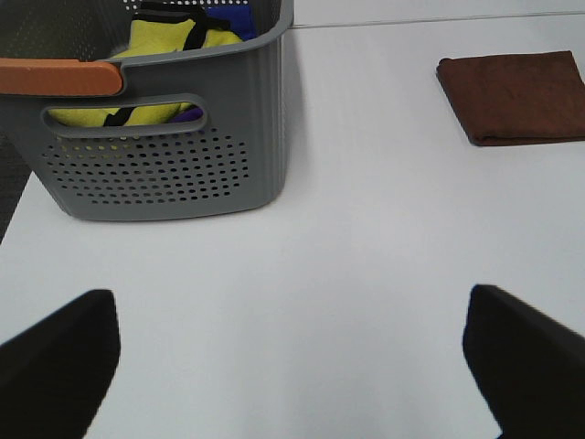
| the grey basket seen at [169, 155] camera distance (centimeters) | 36.5 |
| L/R offset to the grey basket seen at [169, 155] (centimeters; count right as positive) | -9.4 |
